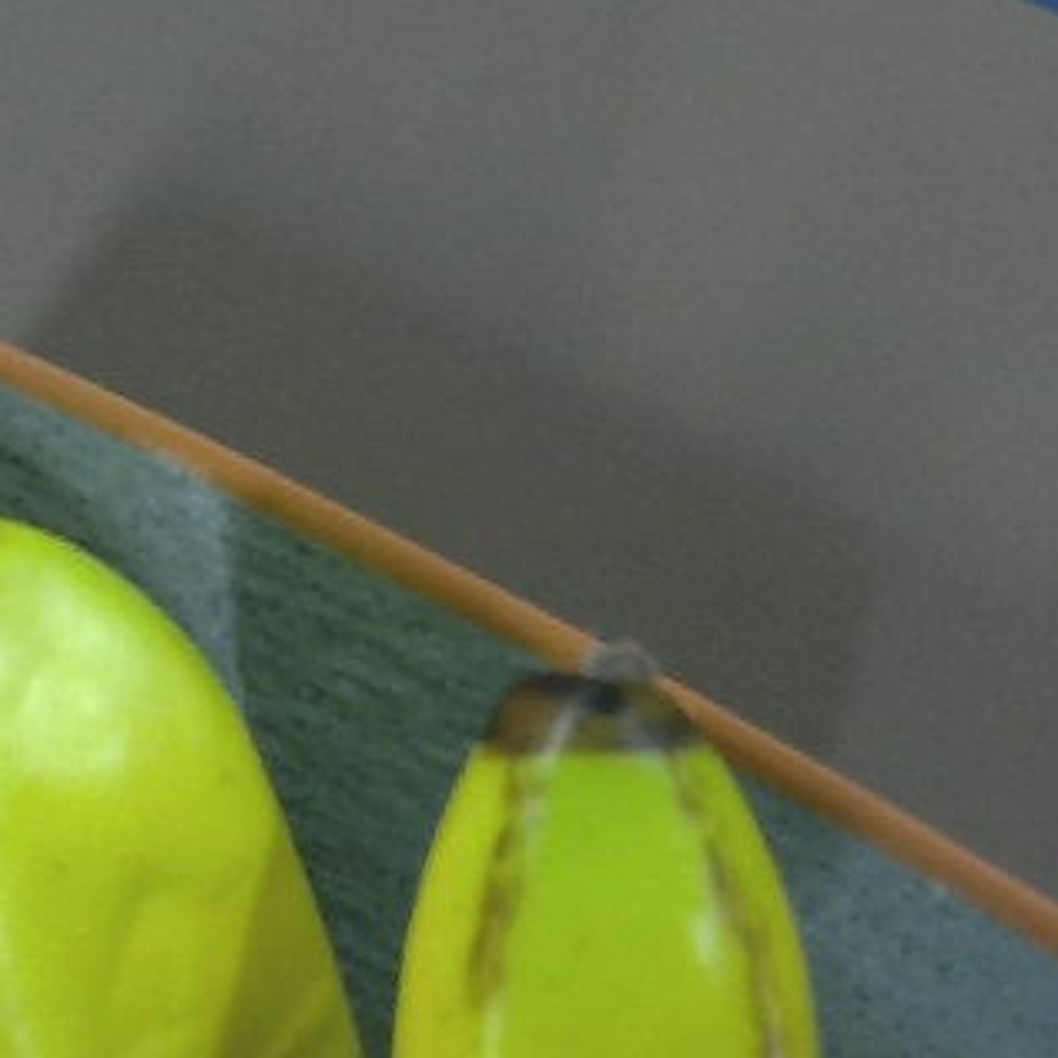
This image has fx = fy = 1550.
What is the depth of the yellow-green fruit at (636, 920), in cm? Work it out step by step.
Real size ≈ 3.1 cm
Edge pixels: (413, 920), (791, 920)
Apparent size = 791 - 413 = 378 px
Depth = focal length * real size / apparent size = 1550 * 3.1 / 378 = 12.7 cm
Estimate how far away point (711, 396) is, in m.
0.223
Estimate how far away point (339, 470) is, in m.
0.225
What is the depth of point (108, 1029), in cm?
12.3
